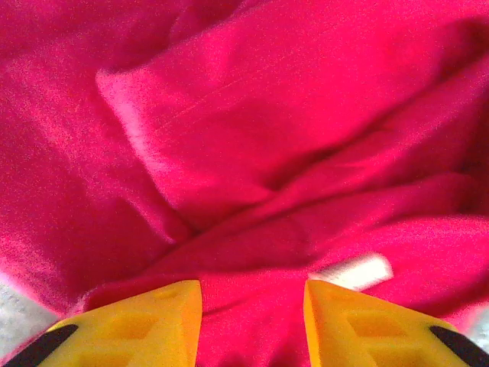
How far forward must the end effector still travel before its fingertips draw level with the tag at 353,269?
1.9 centimeters

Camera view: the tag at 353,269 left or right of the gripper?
right

